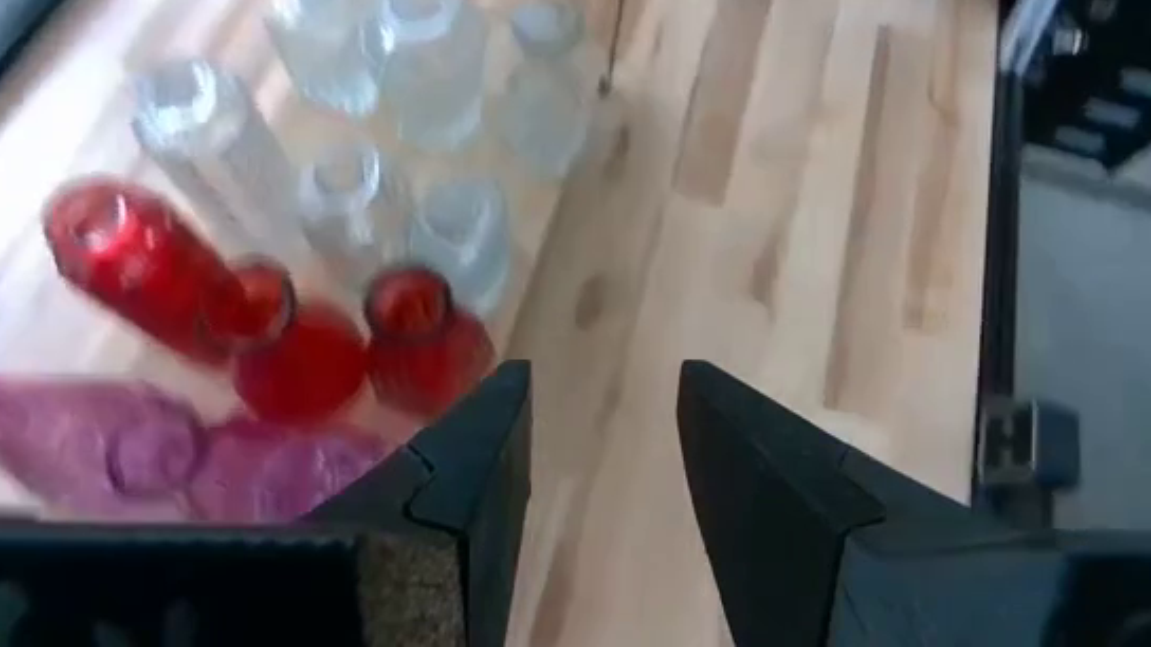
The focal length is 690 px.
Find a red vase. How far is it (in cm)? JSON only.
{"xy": [136, 259], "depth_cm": 28.2}
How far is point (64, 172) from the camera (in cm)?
48.4
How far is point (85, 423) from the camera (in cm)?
29.8
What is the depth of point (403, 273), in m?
0.290
